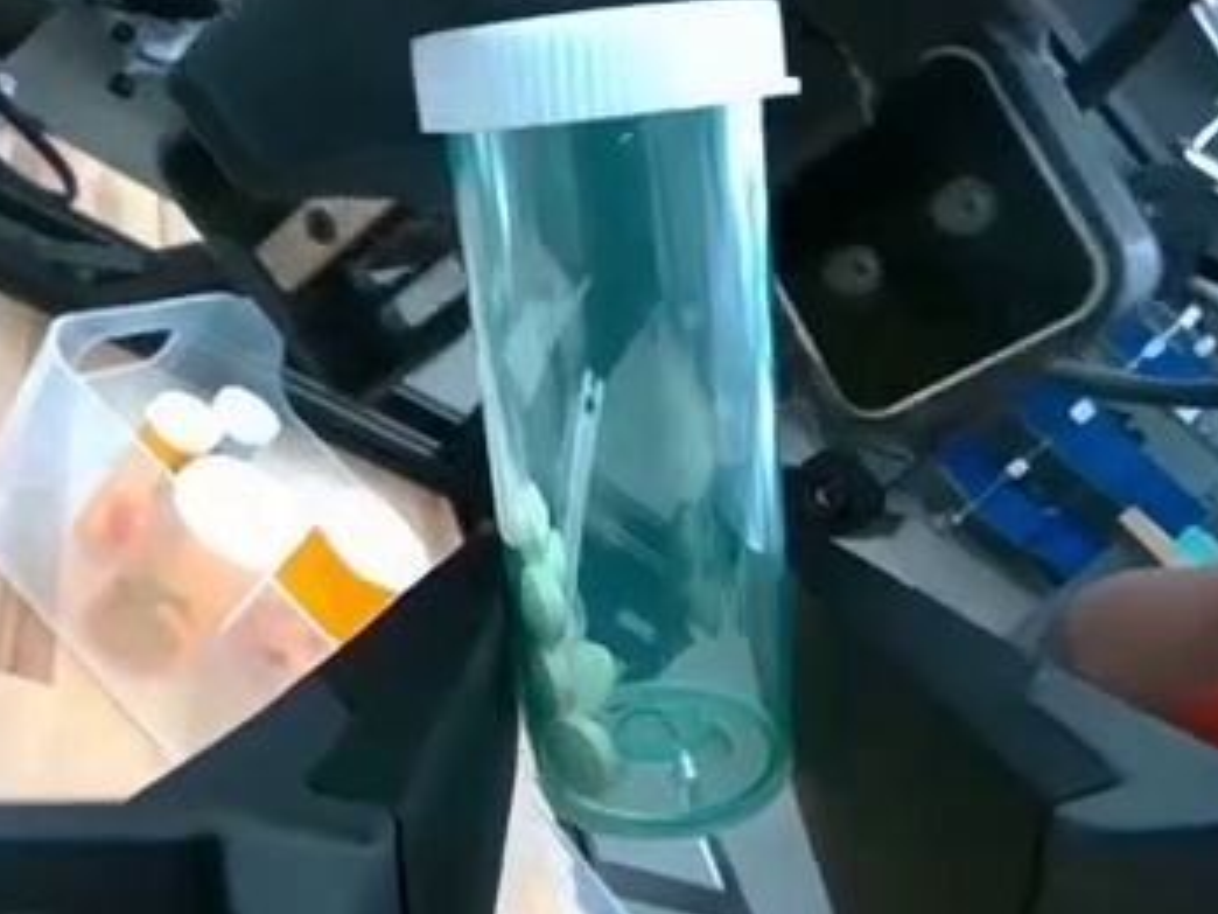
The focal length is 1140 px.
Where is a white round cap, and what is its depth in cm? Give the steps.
Pixel: (656, 57)
Edge pixels: (414, 86), (783, 44)
Size in pixels = sqrt((783 - 414)**2 + (86 - 44)**2) = 371 px
Actual size ~ 2.7 cm
Distance from the camera = focal length * actual size / size in pixels = 1140 * 2.7 / 371 = 8.3 cm
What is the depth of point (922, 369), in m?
0.160
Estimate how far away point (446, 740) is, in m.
0.068
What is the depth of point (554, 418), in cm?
8.6
